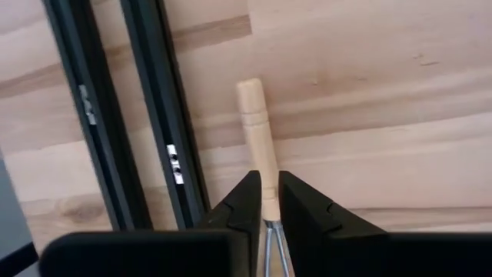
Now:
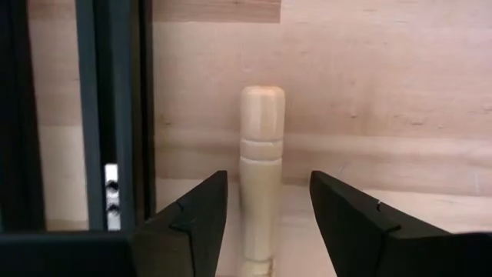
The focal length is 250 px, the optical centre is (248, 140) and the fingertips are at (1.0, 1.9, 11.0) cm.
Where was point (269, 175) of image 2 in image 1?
[262, 133]
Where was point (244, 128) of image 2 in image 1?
[240, 107]
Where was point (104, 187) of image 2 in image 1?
[169, 159]
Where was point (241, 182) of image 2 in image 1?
[246, 141]
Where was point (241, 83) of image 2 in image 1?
[237, 79]
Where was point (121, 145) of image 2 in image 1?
[173, 133]
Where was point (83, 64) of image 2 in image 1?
[145, 90]
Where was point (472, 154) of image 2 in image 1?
[410, 92]
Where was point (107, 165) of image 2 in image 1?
[168, 145]
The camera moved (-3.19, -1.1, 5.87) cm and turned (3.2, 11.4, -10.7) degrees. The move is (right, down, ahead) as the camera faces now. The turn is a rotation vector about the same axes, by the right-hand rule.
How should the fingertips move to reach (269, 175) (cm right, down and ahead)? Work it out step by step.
In image 1: (262, 133)
Lens distortion: small
With the camera's turn undone = (262, 133) rotated by (-3.2, -11.4, 10.7) degrees = (212, 145)
Disparity in x = 212 − 269 = -57 px
Pixels from centre = 212 − 248 = -36 px
Depth = (focal length × move right − pixels from centre × move ahead) ÷ disparity = (250 × (-3.19) − (-36) × 5.87) ÷ (-57) = (-797.5 − (-211.32)) ÷ (-57) = -586.18 ÷ (-57) = 10.3 cm
Right of the camera = (x − centre x) × depth ÷ focal length = (269 − 248) × 10.3 ÷ 250 = 0.9 cm
Down from the camera = (y − centre y) × depth ÷ focal length = (175 − 140) × 10.3 ÷ 250 = 1.4 cm
Offset = (right, down, depth) − fingertips = (0.9, 1.4, 10.3) − (1.0, 1.9, 11.0) = (-0.1, -0.5, -0.7) cm
Would the fingertips close on that exact spot? yes
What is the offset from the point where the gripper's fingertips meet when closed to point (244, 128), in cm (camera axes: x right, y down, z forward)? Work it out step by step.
In image 1: (240, 107)
Lens distortion: small
With the camera's turn undone = (240, 107) rotated by (-3.2, -11.4, 10.7) degrees = (195, 115)
Disparity in x = 195 − 244 = -49 px
Pixels from centre = 195 − 248 = -53 px
Depth = (focal length × move right − pixels from centre × move ahead) ÷ disparity = (250 × (-3.19) − (-53) × 5.87) ÷ (-49) = (-797.5 − (-311.11)) ÷ (-49) = -486.39 ÷ (-49) = 9.9 cm
Right of the camera = (x − centre x) × depth ÷ focal length = (244 − 248) × 9.9 ÷ 250 = -0.2 cm
Down from the camera = (y − centre y) × depth ÷ focal length = (128 − 140) × 9.9 ÷ 250 = -0.5 cm
Offset = (right, down, depth) − fingertips = (-0.2, -0.5, 9.9) − (1.0, 1.9, 11.0) = (-1.2, -2.4, -1.1) cm
Would the fingertips close on that exact spot? no
